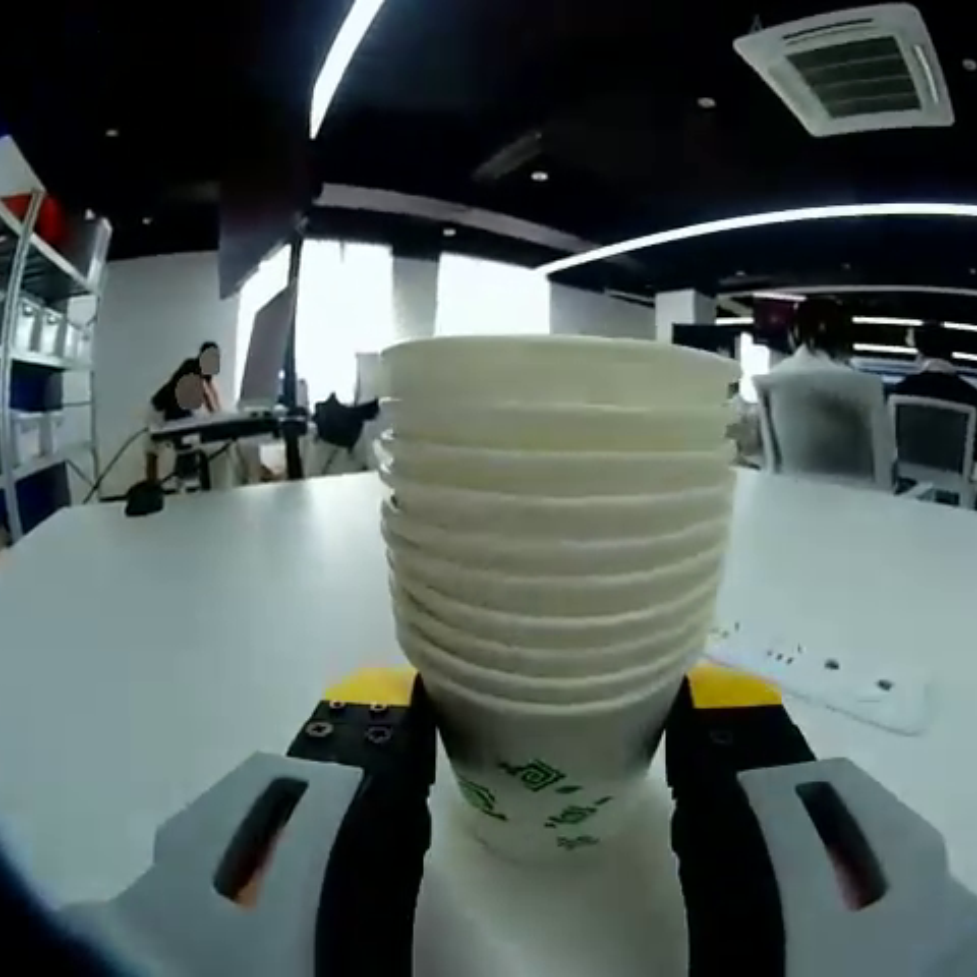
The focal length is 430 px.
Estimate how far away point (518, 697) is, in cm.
7.5
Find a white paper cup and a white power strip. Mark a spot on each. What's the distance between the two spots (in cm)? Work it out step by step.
White paper cup: at (461, 367), depth ≈ 6.6 cm
White power strip: at (880, 697), depth ≈ 14.1 cm
Difference across the image ≈ 21.9 cm
Depth difference = 14.1 − 6.6 = 7.5 cm
Straight-line distance = √(difference across the image² + depth difference²) = √(21.9² + 7.5²) = 23.1 cm
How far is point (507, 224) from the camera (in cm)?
446.0
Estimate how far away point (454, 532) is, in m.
0.072
